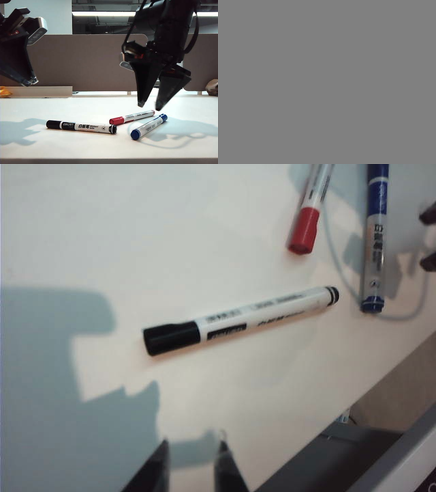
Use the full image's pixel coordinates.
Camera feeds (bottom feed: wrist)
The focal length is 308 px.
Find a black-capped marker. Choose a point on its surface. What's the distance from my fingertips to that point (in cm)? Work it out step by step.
Where the fingertips would meet: at (193, 453), depth: about 9.5 cm
Black-capped marker: at (238, 319), depth: about 19.5 cm
Forward = object depth - fingertip depth = 19.5 - 9.5 = 10.0 cm
Right of the fingertips: about 1.9 cm
Down from the fingertips: about -4.3 cm
Distance = sqrt(forward^2 + right^2 + down^2) = sqrt(10.0^2 + 1.9^2 + (-4.3)^2) = 11.0 cm
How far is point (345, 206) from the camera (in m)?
0.26
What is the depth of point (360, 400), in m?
0.25
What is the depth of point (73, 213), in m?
0.18
